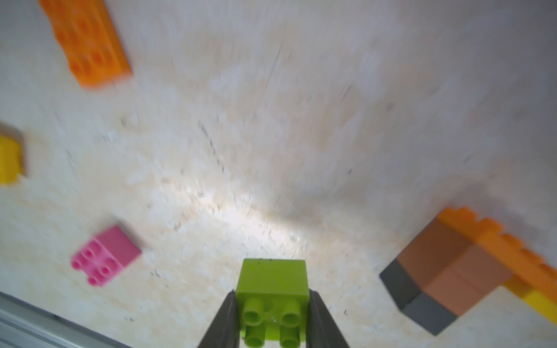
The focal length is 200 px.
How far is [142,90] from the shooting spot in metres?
0.129

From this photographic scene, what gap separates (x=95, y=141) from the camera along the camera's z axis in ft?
0.465

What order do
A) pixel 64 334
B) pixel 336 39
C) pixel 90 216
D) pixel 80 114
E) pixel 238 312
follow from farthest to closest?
pixel 64 334 → pixel 90 216 → pixel 80 114 → pixel 336 39 → pixel 238 312

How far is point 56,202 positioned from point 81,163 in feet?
0.146

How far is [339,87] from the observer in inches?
4.66

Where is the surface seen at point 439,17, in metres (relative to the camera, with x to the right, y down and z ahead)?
(0.089, -0.083, 0.105)

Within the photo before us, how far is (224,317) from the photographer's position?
0.245 feet

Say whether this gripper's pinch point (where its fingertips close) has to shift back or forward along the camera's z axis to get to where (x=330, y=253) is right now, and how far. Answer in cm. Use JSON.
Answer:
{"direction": "forward", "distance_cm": 5.4}

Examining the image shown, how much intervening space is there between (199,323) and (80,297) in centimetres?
11.6

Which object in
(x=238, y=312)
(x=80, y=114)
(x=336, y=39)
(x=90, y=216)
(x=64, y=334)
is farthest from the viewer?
(x=64, y=334)

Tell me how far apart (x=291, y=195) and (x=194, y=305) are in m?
0.130

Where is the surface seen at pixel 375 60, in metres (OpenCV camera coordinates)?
(0.059, -0.067, 0.113)

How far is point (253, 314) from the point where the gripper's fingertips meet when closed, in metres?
0.018

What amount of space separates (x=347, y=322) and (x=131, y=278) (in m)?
0.190

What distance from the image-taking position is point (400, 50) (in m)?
0.111

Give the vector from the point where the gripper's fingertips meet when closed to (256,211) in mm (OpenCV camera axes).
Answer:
(-14, -31, 50)

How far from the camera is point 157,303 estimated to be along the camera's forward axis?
0.178 m

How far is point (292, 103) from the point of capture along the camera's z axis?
12.3cm

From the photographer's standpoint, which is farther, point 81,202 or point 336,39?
point 81,202

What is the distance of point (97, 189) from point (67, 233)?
54mm

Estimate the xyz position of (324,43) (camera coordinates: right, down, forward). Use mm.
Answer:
(29, -76, 113)

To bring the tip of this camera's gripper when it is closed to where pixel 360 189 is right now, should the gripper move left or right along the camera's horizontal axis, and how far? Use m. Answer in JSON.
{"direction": "right", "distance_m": 0.058}

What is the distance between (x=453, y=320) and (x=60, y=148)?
289 millimetres

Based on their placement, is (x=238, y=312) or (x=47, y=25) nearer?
(x=238, y=312)

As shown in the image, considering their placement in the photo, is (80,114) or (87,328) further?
(87,328)

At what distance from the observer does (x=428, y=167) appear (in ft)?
0.413

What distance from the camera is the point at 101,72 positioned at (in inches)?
4.64
